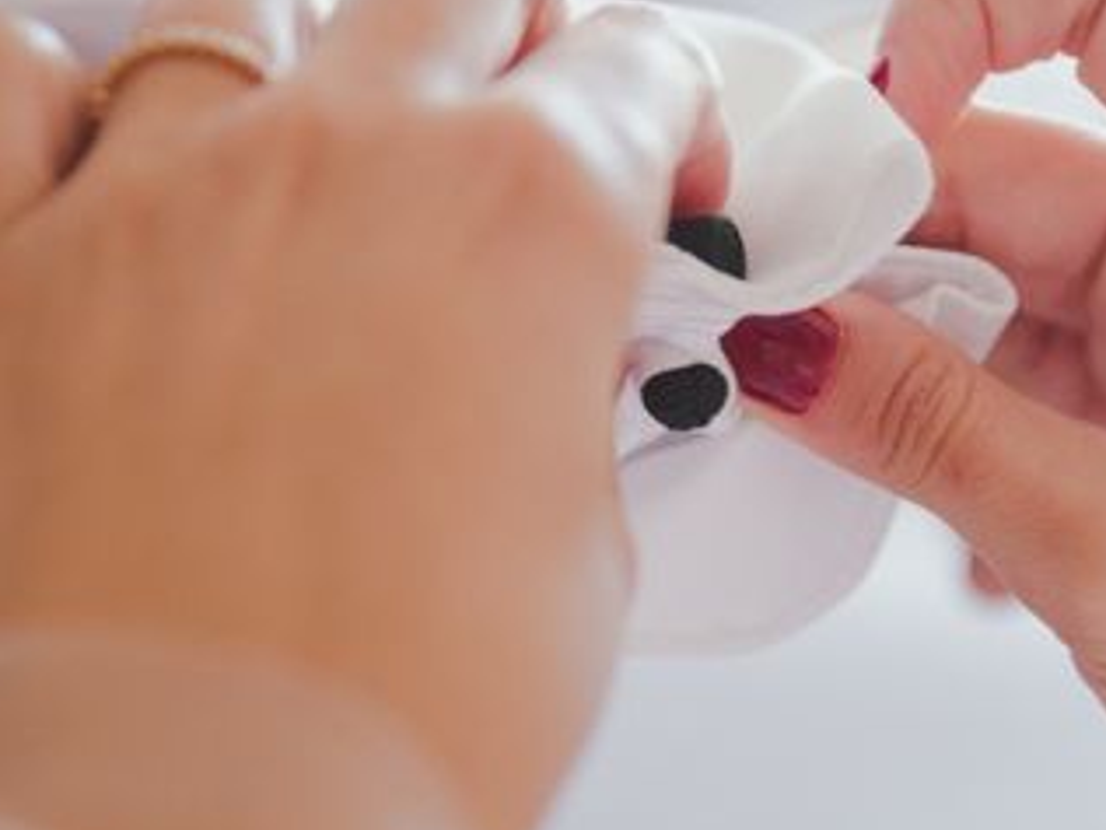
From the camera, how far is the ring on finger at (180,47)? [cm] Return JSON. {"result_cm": 36.0}
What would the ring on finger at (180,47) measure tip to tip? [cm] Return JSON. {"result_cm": 1.9}
